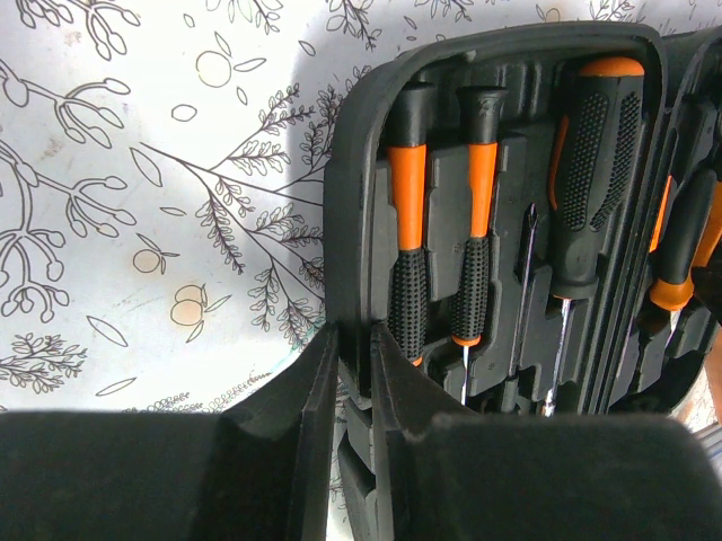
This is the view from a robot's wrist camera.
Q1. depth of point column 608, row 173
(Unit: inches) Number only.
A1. 6.5

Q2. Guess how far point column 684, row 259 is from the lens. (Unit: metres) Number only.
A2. 0.250

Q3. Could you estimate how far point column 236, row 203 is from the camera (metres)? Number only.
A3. 0.128

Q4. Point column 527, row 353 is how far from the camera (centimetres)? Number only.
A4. 19.7

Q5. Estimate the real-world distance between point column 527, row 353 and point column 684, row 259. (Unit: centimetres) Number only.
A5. 13.0

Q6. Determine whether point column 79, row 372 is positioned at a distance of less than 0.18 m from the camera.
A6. Yes.

